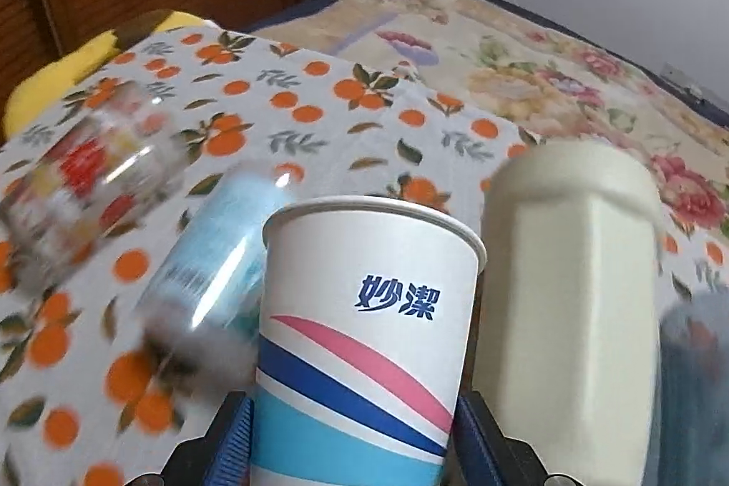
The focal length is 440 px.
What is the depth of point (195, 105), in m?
0.288
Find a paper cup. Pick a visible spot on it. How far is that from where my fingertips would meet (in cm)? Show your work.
Where the fingertips would meet: at (356, 409), depth ≈ 12.9 cm
Paper cup: at (370, 283), depth ≈ 10.0 cm
Ahead = object depth - fingertip depth = 10.0 - 12.9 = -2.9 cm
Right of the fingertips ≈ 0.3 cm
Down from the fingertips ≈ -3.8 cm
Distance = √(ahead² + right² + down²) = √((-2.9)² + 0.3² + (-3.8)²) = 4.8 cm
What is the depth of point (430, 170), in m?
0.263
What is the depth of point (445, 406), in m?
0.106
